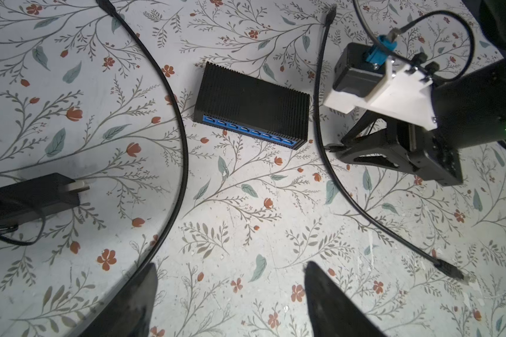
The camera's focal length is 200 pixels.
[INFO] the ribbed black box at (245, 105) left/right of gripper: Right
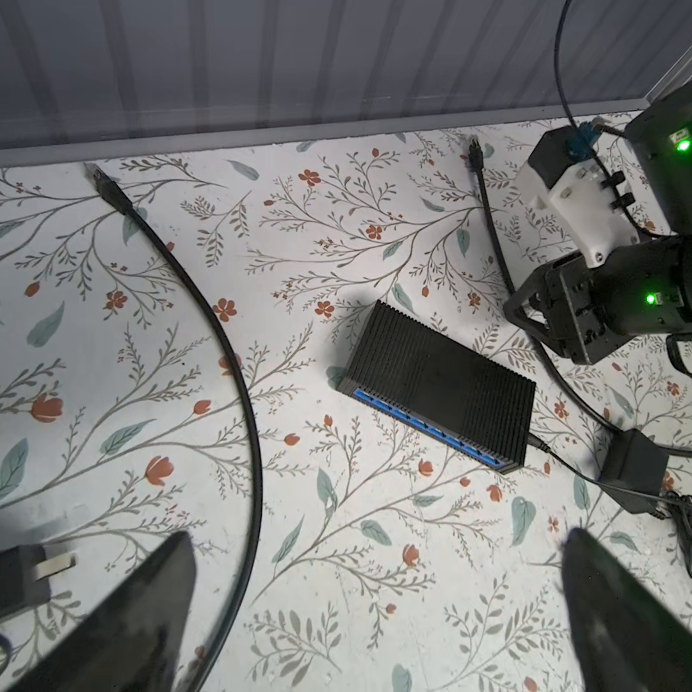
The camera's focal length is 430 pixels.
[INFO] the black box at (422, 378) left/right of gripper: Right
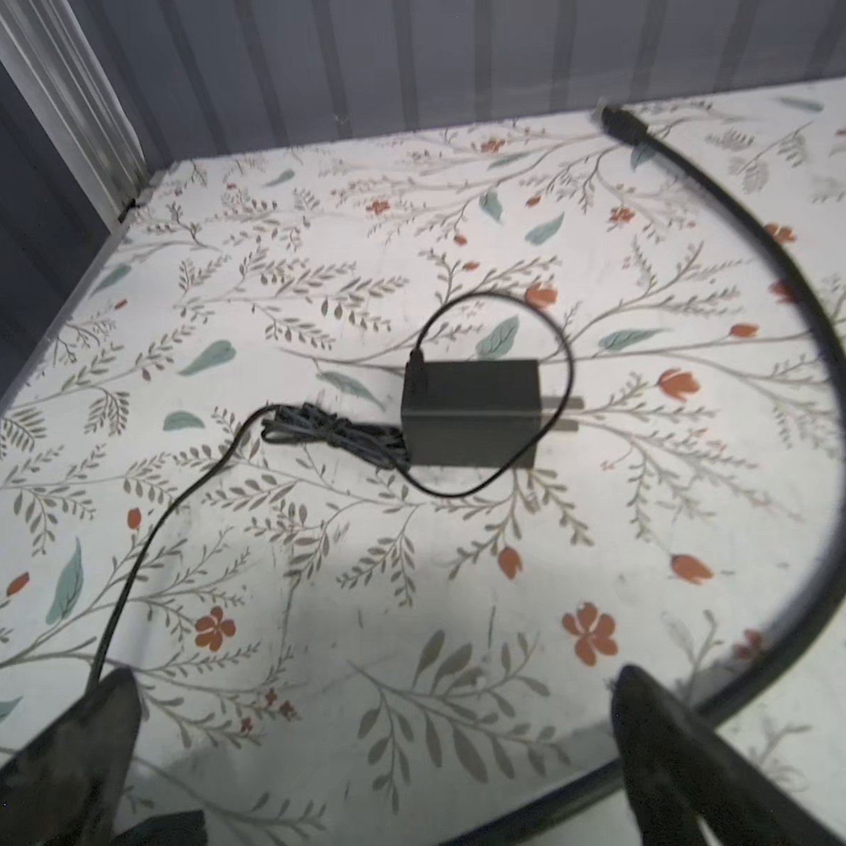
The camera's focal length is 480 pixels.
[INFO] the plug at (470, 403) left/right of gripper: Right
